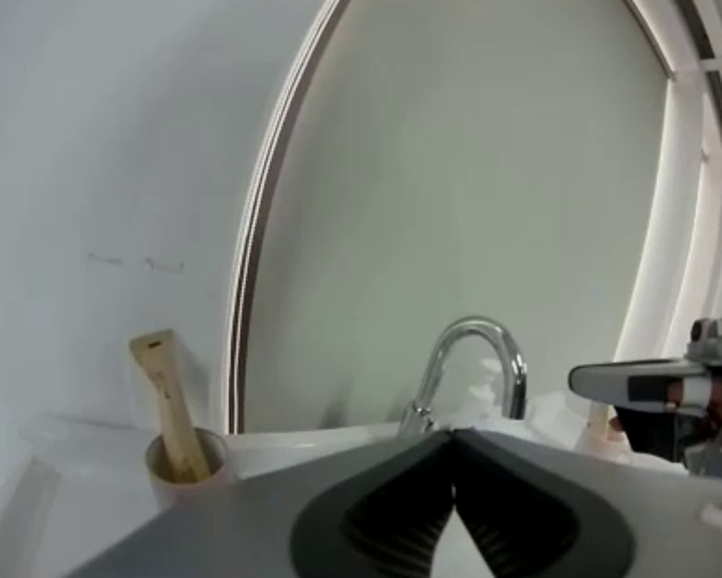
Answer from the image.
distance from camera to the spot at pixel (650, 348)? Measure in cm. 83.1 centimeters.
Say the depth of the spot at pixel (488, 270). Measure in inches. 23.3 inches.
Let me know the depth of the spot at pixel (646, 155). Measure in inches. 30.4 inches.
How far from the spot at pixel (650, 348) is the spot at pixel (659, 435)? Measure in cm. 129.2 centimeters.
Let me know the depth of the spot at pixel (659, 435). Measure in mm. 127 millimeters.
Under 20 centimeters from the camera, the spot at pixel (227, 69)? No.
